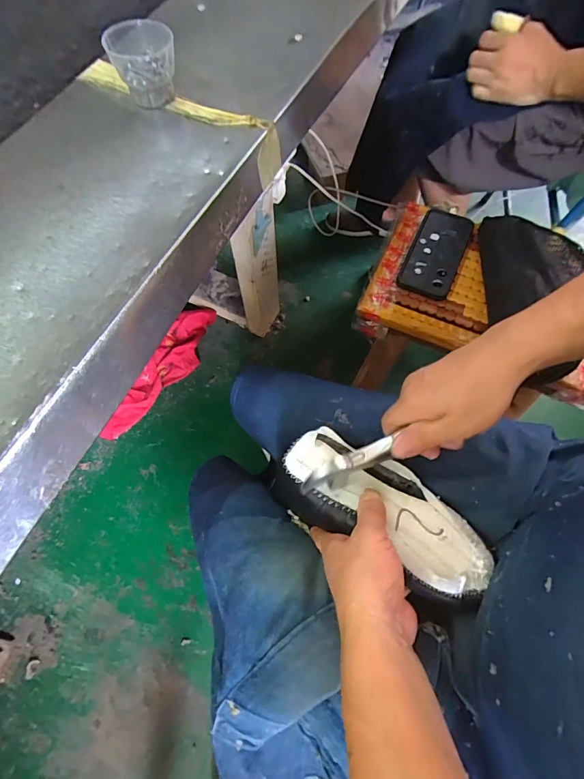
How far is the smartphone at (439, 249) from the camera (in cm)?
63.4
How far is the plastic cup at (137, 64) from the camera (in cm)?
39.6
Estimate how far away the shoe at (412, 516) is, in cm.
35.8
